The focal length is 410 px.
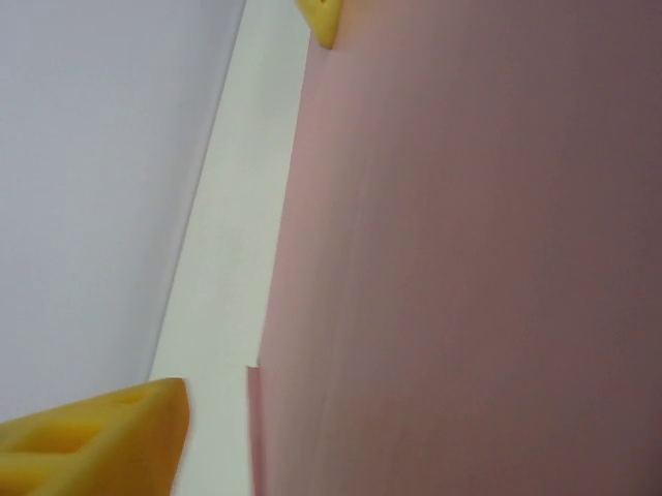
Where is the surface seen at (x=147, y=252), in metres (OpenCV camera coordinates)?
(-0.241, 0.006, 0.540)

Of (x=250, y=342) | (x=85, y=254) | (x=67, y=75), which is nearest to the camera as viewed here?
(x=250, y=342)

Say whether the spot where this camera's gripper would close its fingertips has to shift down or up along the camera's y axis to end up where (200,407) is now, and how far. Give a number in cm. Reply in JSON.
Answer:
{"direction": "down", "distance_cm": 14.2}

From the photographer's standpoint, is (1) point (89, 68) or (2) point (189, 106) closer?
(1) point (89, 68)

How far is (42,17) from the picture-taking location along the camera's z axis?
0.414m

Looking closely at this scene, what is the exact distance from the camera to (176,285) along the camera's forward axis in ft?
1.748

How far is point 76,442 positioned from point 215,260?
0.404 meters

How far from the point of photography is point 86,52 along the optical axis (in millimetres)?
446

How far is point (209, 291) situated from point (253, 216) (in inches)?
4.41

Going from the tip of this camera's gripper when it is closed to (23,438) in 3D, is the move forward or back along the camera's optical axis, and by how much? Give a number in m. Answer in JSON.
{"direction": "back", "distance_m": 0.028}

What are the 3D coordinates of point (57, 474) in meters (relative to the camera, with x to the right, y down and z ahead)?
(-0.037, 0.031, 0.055)

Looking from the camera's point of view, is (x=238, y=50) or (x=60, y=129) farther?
(x=238, y=50)

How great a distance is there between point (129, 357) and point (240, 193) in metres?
0.295

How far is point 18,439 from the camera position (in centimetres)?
6.5

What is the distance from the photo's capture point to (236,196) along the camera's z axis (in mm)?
453

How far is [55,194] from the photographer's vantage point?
18.03 inches

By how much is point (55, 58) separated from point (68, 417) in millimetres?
492

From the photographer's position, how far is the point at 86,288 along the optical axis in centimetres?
50.2

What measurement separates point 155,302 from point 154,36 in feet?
1.118

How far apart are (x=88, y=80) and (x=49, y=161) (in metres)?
0.102

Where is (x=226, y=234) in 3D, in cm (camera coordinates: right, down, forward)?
(-11.5, -1.6, 45.9)

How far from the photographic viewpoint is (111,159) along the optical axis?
48.8cm

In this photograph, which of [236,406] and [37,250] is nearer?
[236,406]

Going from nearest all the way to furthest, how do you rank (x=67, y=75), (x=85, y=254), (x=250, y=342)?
1. (x=250, y=342)
2. (x=67, y=75)
3. (x=85, y=254)

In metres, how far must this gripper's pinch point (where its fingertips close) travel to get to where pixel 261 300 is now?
0.307

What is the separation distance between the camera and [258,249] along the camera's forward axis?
408mm

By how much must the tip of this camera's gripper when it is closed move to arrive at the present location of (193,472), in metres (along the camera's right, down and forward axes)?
(-0.147, 0.209, 0.342)
